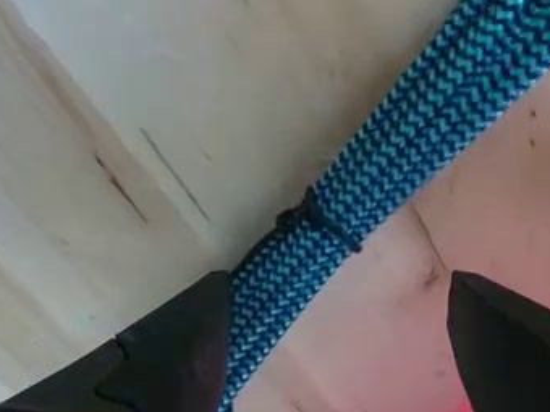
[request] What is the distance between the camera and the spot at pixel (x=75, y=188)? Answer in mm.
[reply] 121
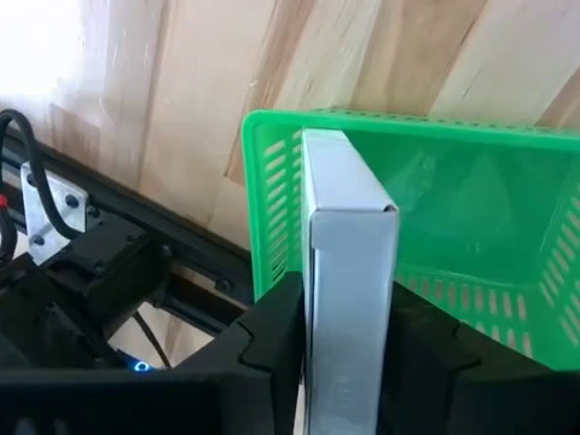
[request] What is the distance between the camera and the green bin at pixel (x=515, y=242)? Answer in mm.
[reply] 209
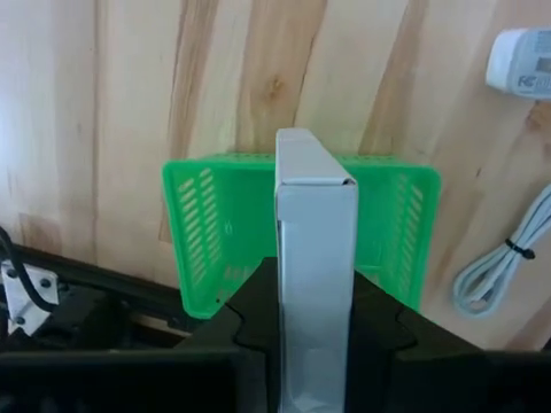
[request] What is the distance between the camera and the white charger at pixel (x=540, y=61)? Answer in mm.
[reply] 187
